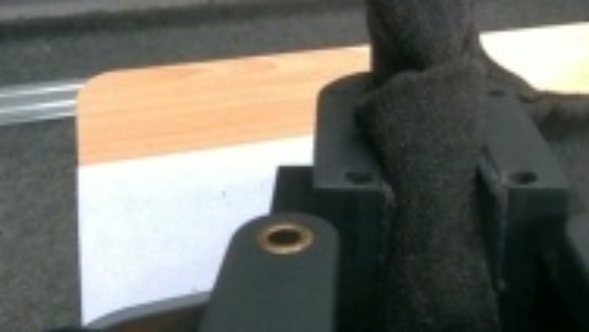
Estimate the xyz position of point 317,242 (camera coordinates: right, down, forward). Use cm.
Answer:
(0.3, 0.8, 7.4)

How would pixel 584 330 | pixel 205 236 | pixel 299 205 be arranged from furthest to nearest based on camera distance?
pixel 205 236 → pixel 299 205 → pixel 584 330

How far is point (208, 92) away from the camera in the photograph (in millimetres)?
444

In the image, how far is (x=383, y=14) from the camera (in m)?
0.099

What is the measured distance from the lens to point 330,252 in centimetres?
7.2

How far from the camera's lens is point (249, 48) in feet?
4.490

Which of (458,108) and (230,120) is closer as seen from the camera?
(458,108)

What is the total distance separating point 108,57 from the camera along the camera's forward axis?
1.317 metres

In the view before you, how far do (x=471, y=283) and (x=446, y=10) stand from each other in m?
0.040

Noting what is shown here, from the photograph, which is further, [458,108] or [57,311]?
[57,311]

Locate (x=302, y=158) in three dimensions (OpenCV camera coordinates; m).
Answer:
(0.005, -0.005, 0.386)

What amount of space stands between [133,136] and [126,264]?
0.105 metres

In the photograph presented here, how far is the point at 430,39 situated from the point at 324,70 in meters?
0.375

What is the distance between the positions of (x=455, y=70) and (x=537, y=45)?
0.453m

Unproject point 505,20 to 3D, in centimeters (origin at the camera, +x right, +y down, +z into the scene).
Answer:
(48.6, -33.3, 150.1)

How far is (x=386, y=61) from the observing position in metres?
0.101

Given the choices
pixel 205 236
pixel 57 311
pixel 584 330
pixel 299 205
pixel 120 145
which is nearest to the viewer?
pixel 584 330

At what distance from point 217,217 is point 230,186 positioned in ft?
0.070

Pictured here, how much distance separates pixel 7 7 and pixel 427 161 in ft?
4.778

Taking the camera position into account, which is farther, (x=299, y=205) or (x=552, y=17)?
(x=552, y=17)

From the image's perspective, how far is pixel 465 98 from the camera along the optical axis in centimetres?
9.0

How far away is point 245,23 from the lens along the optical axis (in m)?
1.416

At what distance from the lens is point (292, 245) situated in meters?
0.073
